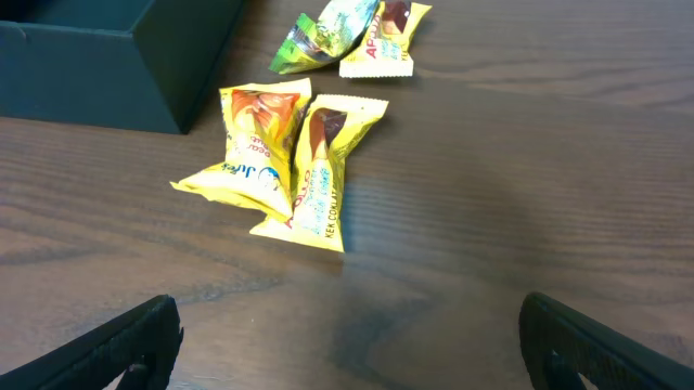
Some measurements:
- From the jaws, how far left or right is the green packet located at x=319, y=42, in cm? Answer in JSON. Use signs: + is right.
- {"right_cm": -1.9}
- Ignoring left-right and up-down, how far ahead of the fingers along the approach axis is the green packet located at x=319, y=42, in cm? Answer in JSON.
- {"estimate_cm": 20.9}
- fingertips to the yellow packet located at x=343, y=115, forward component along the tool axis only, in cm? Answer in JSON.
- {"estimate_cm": 15.0}
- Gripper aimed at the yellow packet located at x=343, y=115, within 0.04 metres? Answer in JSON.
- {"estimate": true}
